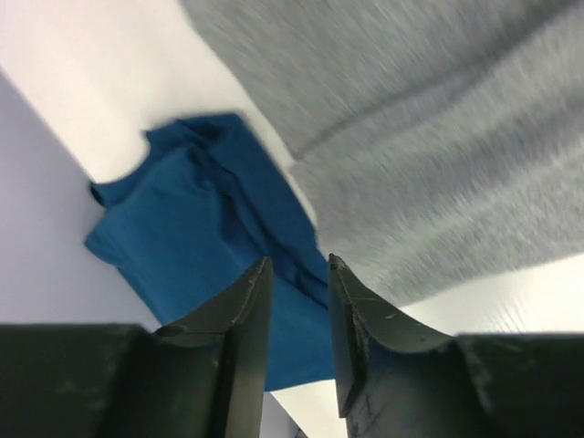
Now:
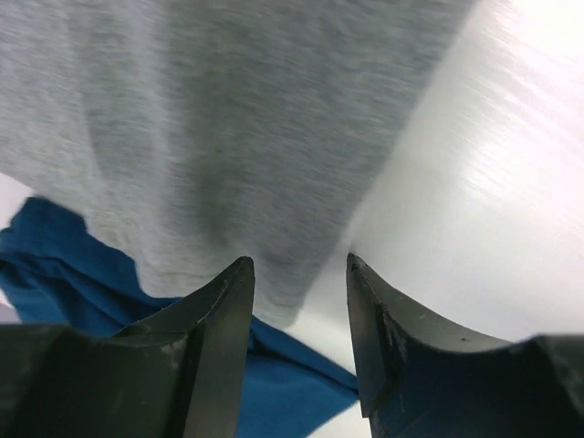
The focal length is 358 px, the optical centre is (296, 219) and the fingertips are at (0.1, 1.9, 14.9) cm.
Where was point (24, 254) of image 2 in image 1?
[213, 159]
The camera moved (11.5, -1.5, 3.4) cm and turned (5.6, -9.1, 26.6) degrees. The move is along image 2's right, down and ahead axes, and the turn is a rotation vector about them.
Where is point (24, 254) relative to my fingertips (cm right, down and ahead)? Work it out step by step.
Match in image 1: (213, 159)
Lens distortion: small
Corrected for the turn = (213, 159) rotated by (-5.6, 9.1, -26.6) degrees = (260, 224)
Parallax in x = 260 − 24 = 236 px
Pixels from centre = 260 − 296 = -36 px
Depth = (focal length × move right − pixels from centre × move ahead) ÷ parallax = (358 × 11.5 − (-36) × 3.4) ÷ 236 = (4117 − (-122.4)) ÷ 236 = 4239.4 ÷ 236 = 18.0 cm
Right of the camera ≈ -13.9 cm
Down from the camera ≈ 1.8 cm
From the fingertips = (right, down, depth) − fingertips = (-13.9, 1.8, 18.0) − (0.1, 1.9, 14.9) = (-14.0, -0.1, 3.1) cm
Would the fingertips close on that exact spot? no
